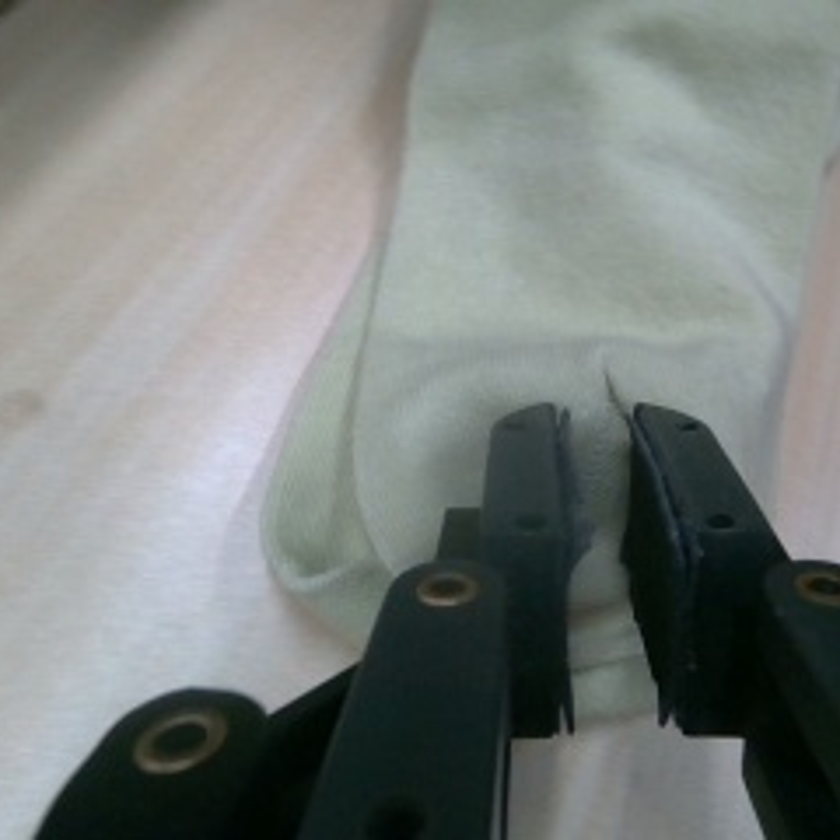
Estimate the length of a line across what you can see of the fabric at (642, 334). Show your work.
True size ~ 6.9 cm
Edge pixels: (384, 251), (783, 380)
Size in the image = sqrt((783 - 384)**2 + (380 - 251)**2) = 419 px
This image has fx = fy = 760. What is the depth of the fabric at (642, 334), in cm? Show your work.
Depth = focal length * true size / size in the image = 760 * 6.9 / 419 = 12.5 cm
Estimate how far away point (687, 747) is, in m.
0.103
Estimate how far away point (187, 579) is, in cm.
10.3
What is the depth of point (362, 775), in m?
0.048
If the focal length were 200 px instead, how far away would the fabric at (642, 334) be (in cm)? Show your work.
Depth = focal length * true size / size in the image = 200 * 6.9 / 419 = 3.3 cm
